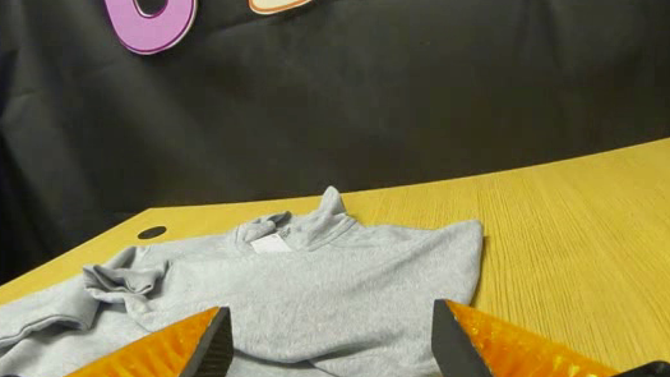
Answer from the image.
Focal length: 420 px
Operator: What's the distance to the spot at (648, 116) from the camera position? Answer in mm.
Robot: 514
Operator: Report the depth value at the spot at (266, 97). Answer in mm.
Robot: 669
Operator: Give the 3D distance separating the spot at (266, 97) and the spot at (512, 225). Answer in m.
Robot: 0.456
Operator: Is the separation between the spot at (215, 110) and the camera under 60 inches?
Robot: Yes.
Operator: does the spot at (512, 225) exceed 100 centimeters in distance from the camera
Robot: No.
